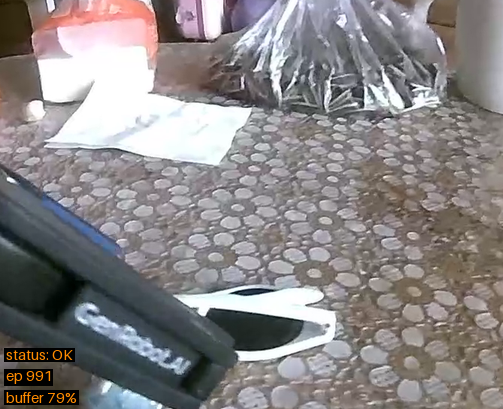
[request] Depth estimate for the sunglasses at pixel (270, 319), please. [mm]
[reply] 226 millimetres
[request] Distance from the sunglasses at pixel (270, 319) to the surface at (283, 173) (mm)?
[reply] 136 millimetres
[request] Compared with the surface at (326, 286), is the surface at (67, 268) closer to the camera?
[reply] yep
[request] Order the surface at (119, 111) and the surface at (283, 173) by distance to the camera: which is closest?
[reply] the surface at (283, 173)
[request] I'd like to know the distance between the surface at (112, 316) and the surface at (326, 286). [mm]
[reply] 161 millimetres
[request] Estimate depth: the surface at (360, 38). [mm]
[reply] 421 millimetres
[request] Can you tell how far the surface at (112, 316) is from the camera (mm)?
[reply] 110 millimetres
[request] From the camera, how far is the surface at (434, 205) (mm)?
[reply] 323 millimetres
